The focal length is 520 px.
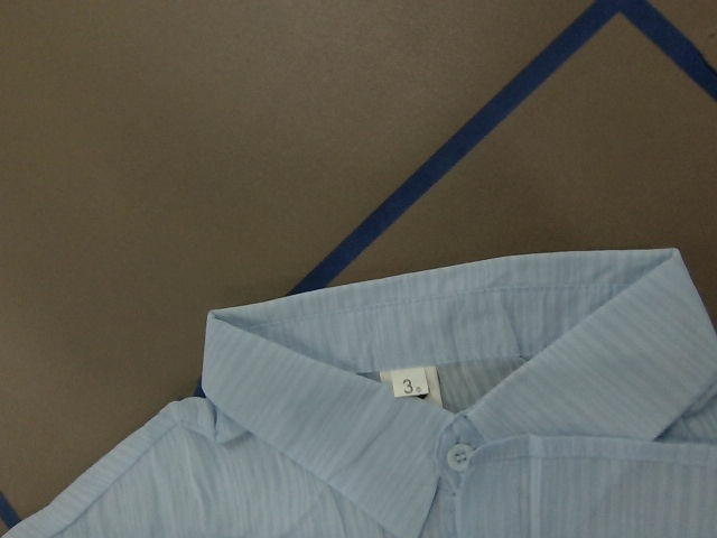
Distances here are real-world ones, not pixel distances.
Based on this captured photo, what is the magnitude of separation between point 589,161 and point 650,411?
0.342 ft

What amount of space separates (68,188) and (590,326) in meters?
0.262

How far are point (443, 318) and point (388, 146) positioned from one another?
0.081 metres

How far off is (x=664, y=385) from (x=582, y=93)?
0.123m

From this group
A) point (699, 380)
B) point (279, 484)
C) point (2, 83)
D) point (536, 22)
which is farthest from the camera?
point (2, 83)

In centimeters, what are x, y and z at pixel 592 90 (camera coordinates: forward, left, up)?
(21.7, -9.7, 7.4)

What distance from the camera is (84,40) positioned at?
271mm

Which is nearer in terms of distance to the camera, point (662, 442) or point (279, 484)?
point (662, 442)

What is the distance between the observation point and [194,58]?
25.6cm

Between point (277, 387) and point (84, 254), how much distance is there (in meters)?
0.124

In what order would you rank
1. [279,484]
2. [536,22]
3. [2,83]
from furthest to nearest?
[2,83] > [279,484] > [536,22]

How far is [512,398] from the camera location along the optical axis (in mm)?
219

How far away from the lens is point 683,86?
0.210 m

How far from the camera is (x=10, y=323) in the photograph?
0.904 feet

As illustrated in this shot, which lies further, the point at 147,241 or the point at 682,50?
the point at 147,241

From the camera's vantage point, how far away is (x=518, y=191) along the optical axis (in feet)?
0.733

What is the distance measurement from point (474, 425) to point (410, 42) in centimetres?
17.2

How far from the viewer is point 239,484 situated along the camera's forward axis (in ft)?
0.806

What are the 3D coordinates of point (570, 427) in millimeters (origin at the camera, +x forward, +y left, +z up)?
(214, -87, -66)

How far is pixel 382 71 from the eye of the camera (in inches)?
9.30

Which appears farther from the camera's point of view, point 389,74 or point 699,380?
point 389,74

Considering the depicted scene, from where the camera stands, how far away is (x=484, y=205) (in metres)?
0.226

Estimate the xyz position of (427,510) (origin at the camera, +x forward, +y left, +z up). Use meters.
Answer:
(0.226, -0.029, -0.106)
